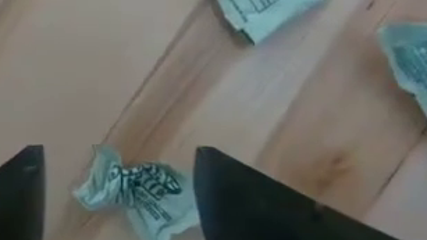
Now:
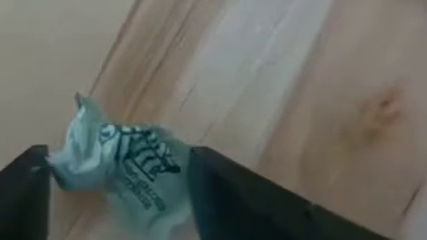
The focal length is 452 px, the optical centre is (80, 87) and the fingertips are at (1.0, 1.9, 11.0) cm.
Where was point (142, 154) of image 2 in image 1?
[149, 182]
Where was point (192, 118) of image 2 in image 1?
[187, 157]
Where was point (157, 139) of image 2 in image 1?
[158, 172]
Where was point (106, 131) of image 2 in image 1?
[113, 171]
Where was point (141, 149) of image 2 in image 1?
[146, 179]
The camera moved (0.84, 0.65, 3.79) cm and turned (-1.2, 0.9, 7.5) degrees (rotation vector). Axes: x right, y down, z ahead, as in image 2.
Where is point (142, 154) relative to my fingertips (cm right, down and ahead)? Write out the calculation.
Same point in image 1: (149, 182)
Lens distortion: small, but the parallax is too slight for a reliable depth
Estimated depth ≈ 10.4 cm
Right of the camera = (x - centre x) * depth / focal length = (142 - 80) * 10.4 / 452 = 1.4 cm
Down from the camera = (y - centre y) * depth / focal length = (154 - 87) * 10.4 / 452 = 1.5 cm
From the fingertips = (right, down, depth) - fingertips = (1.4, 1.5, 10.4) - (1.0, 1.9, 11.0) = (0.4, -0.4, -0.6) cm
Is that point where the fingertips would close? yes
